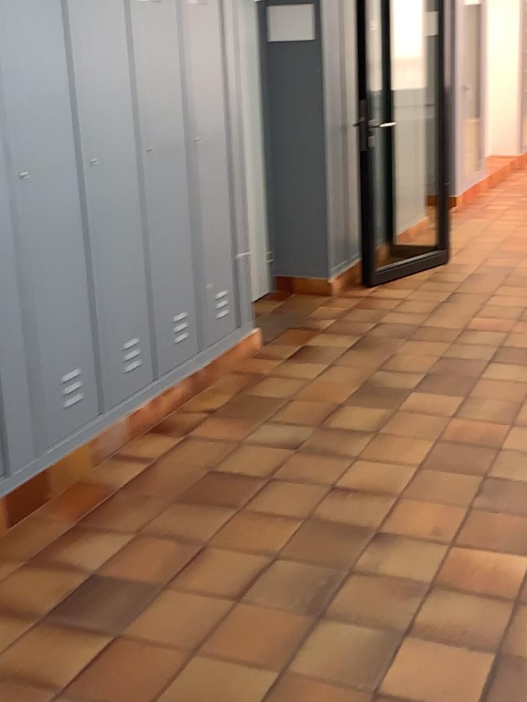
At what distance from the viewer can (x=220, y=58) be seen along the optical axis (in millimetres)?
4620

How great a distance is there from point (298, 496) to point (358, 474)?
11.1 inches

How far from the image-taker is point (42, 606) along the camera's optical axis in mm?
2963

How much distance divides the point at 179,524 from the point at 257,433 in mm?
811

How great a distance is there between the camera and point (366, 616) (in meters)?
2.82

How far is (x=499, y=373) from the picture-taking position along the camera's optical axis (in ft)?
15.3

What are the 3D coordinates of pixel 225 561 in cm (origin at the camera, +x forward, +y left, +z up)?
(314, 12, -65)

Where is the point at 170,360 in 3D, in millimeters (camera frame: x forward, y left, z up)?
(4450, 418, -39)

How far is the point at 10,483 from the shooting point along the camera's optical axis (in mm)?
3484

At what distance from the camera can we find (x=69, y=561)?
320 centimetres

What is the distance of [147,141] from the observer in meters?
4.08

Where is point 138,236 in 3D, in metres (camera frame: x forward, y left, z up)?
(4.09, 0.52, 0.48)

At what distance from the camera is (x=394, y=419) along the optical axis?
4.18 m

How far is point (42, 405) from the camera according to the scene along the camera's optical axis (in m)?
3.60
